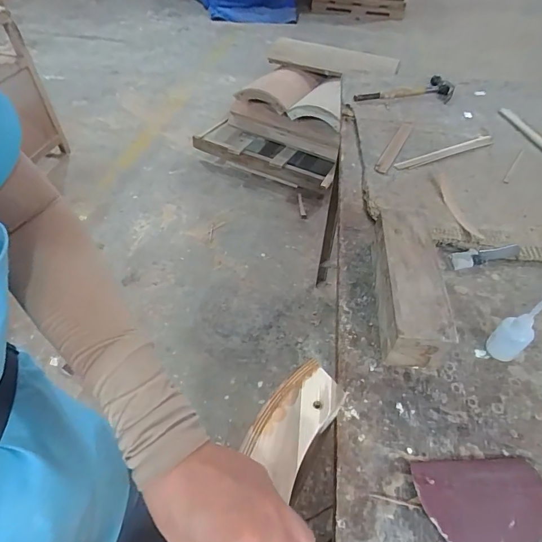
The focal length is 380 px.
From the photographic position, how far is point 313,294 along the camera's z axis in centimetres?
159.2

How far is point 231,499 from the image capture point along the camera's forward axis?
0.768ft

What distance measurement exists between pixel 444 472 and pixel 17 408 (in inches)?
14.62

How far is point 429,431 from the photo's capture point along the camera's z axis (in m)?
0.399

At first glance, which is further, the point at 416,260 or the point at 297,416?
the point at 416,260

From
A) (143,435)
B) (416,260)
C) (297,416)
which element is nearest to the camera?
(143,435)

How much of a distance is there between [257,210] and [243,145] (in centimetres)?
53.7

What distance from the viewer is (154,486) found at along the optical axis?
239mm

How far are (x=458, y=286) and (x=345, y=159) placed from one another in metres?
0.340

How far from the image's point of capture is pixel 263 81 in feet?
7.890

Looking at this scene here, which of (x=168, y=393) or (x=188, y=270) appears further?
(x=188, y=270)

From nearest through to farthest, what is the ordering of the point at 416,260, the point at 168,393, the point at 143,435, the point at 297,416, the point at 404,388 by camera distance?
1. the point at 143,435
2. the point at 168,393
3. the point at 297,416
4. the point at 404,388
5. the point at 416,260

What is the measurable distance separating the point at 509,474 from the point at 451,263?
279 millimetres

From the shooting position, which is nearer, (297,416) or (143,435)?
(143,435)

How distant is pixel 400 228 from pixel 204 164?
1.776 meters

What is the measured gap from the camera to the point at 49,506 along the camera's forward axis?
24.9cm

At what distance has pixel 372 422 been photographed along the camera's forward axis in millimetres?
402

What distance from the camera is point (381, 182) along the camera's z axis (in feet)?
2.214

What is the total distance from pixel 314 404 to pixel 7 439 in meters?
0.242

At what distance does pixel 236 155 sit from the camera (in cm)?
207.7

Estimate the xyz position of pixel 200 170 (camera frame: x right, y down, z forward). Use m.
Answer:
(-0.383, -0.547, 2.083)

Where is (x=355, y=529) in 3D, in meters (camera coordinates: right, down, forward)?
(0.075, 0.230, 0.338)

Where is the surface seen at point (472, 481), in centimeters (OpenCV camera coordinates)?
(18.9, 19.7, 35.6)
